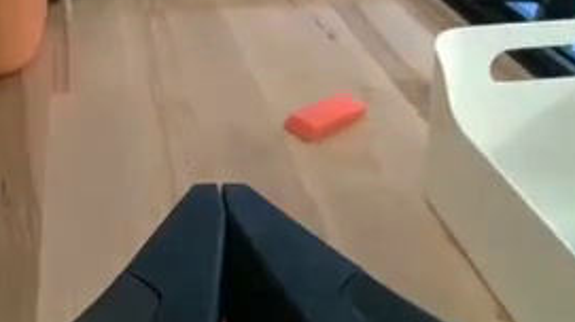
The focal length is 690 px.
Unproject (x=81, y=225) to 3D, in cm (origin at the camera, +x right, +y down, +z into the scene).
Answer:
(-9.9, 3.1, 32.2)

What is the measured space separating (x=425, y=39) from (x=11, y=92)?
11.72 inches

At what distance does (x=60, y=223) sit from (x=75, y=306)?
54 mm

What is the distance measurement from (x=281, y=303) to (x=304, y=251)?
0.011m

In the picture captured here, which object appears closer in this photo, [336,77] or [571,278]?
[571,278]

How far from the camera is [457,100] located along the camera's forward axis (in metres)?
0.329

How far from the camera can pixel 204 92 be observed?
43.4 cm

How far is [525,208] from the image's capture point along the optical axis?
0.903 feet

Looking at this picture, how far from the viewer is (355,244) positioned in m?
0.332

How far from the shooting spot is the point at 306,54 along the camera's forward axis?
1.607ft

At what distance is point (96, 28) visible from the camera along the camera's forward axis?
0.498m

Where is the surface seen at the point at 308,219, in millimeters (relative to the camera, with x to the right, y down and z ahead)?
(8, 27, 343)

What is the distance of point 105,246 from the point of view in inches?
12.26

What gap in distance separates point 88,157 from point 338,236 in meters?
0.140

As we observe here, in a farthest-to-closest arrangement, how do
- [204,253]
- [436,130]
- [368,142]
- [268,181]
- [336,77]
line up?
[336,77]
[368,142]
[268,181]
[436,130]
[204,253]

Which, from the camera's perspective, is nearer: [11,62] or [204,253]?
[204,253]

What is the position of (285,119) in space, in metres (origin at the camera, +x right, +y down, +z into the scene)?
(-0.003, -0.025, 0.409)

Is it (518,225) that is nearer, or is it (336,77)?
(518,225)

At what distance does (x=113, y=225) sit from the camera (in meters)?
0.324

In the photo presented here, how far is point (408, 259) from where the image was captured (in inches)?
12.92

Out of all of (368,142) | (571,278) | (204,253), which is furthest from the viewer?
(368,142)

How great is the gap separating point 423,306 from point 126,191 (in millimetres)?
149

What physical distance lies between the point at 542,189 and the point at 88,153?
0.768 feet
